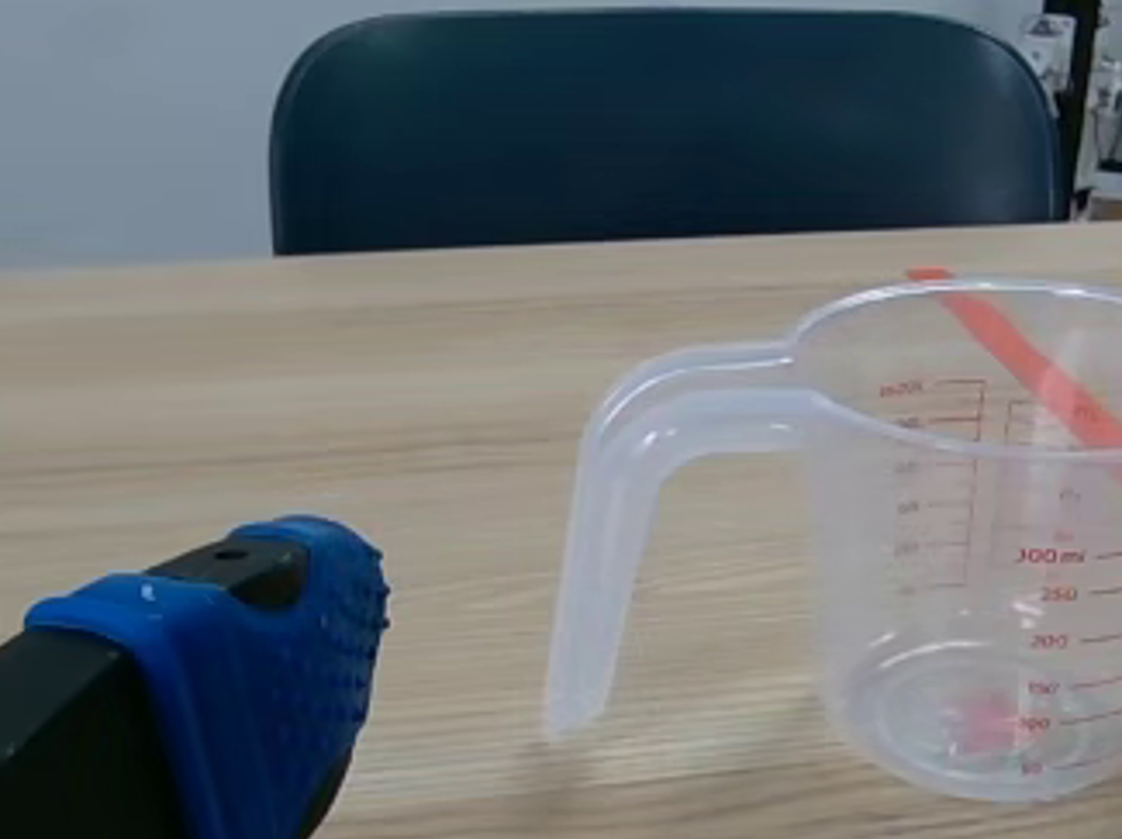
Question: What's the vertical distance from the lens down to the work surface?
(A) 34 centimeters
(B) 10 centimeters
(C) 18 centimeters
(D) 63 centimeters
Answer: (C) 18 centimeters

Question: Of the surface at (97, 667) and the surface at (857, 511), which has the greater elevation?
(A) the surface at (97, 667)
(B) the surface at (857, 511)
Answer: (A) the surface at (97, 667)

